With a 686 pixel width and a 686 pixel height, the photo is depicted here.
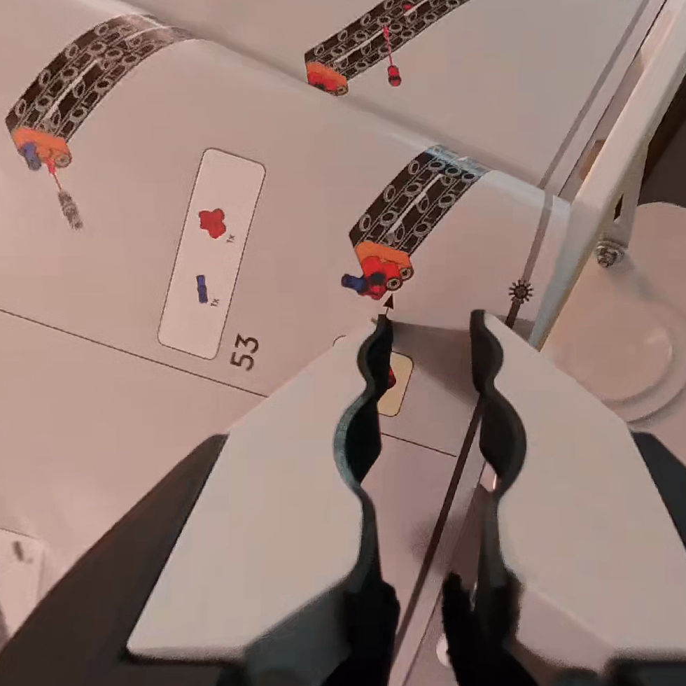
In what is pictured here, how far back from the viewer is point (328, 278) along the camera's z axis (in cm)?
15.6

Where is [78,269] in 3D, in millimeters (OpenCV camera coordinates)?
(-69, -19, 167)

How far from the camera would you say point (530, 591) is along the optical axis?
6.4 centimetres

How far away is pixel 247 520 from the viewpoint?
8.0 centimetres

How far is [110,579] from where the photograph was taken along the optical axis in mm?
74

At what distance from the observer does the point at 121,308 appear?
0.543ft

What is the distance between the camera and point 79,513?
178 millimetres

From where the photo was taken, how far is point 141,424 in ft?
0.554

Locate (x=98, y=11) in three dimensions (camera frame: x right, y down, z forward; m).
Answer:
(-0.064, -0.090, 0.174)

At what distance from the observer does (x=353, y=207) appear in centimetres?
15.6

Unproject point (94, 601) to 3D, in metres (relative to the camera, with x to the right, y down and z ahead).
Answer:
(-0.029, 0.031, 0.071)

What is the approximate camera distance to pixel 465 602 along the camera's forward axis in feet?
0.984
